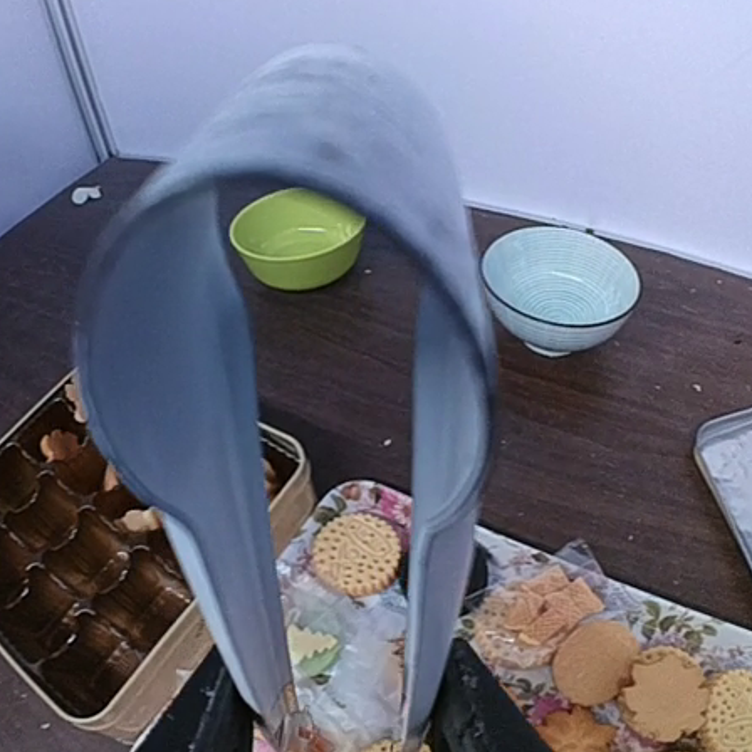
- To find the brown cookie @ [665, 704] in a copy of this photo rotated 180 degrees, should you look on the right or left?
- left
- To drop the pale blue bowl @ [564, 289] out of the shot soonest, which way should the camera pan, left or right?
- left
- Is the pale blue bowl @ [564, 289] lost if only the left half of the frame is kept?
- yes
